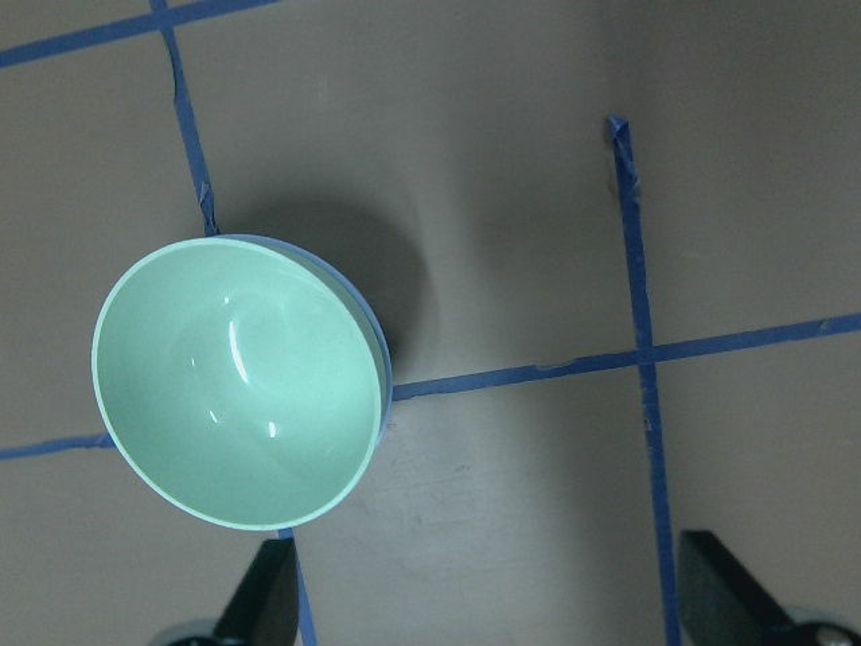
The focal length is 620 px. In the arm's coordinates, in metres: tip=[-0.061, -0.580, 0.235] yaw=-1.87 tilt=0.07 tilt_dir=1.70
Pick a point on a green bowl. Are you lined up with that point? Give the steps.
Green bowl: pixel (244, 366)
Going straight down, the gripper lands at: (479, 365)
Error right in the picture ≈ -0.146 m
Error up in the picture ≈ 0.002 m
Picture right, in the arm's axes = (cos(yaw), sin(yaw)) = (cos(-1.87), sin(-1.87)) = (-0.295, -0.956)
Picture up, in the arm's axes = (-sin(yaw), cos(yaw)) = (0.956, -0.295)
Move = error right · picture right + error up · picture up = -0.146 · (-0.295, -0.956) + 0.002 · (0.956, -0.295) = (0.045, 0.139) m
New position = tip + move = (-0.061, -0.580) + (0.045, 0.139) = (-0.016, -0.441) m
Distance to move = √(0.045² + 0.139²) = 0.146 m
Lined up (within 0.02 m)? 0.146 ≥ 0.02, so no
